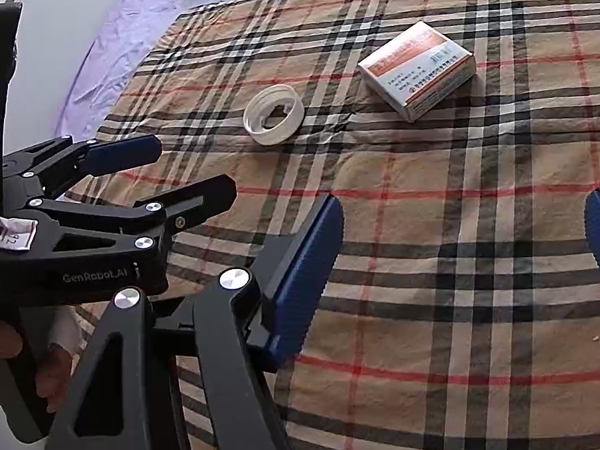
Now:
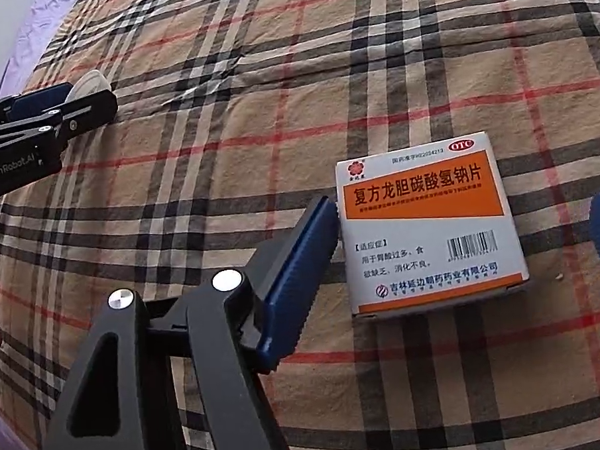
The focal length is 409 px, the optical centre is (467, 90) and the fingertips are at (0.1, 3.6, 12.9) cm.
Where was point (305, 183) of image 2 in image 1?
[404, 237]
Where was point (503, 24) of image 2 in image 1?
[585, 118]
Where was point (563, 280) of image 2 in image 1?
[599, 341]
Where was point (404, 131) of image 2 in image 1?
[493, 206]
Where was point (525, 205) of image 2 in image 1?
[580, 279]
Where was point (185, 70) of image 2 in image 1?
[297, 116]
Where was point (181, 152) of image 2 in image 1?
[293, 192]
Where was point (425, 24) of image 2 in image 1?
[519, 111]
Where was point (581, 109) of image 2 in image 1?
out of view
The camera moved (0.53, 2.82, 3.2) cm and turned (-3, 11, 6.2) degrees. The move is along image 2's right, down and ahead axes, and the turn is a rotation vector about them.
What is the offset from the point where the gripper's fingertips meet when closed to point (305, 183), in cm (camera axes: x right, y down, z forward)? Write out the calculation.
Same point in image 1: (404, 237)
Lens distortion: large, but it has little effect on this depth
Without the rotation = (404, 237) rotated by (3, -11, -6.2) degrees = (338, 230)
Shift in y = 230 - 183 = 47 px
Pixels from centre = 230 - 90 = 140 px
Depth = (focal length * move down - pixels from centre * move ahead) / shift = (409 * 2.82 - 140 * 3.2) / 47 = (1153.38 - 448) / 47 = 705.38 / 47 = 15.0 cm
Right of the camera ≈ -6.4 cm
Down from the camera ≈ 3.7 cm
From the fingertips = (right, down, depth) - fingertips = (-6.4, 3.7, 15.0) - (0.1, 3.6, 12.9) = (-6.5, 0.1, 2.1) cm
Would the fingertips close on that exact spot? no
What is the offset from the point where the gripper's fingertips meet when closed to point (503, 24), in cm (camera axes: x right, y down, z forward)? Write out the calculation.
Same point in image 1: (585, 118)
Lens distortion: small
Without the rotation = (585, 118) rotated by (3, -11, -6.2) degrees = (505, 88)
Shift in y = 88 - 24 = 64 px
Pixels from centre = 88 - 90 = -2 px
Depth = (focal length * move down - pixels from centre * move ahead) / shift = (409 * 2.82 - (-2) * 3.2) / 64 = (1153.38 - (-6.4)) / 64 = 1159.78 / 64 = 18.1 cm
Right of the camera = (x - centre x) * depth / focal length = (503 - 467) * 18.1 / 409 = 1.6 cm
Down from the camera = (y - centre y) * depth / focal length = (24 - 90) * 18.1 / 409 = -2.9 cm
From the fingertips = (right, down, depth) - fingertips = (1.6, -2.9, 18.1) - (0.1, 3.6, 12.9) = (1.5, -6.5, 5.2) cm
Would the fingertips close on that exact spot? no
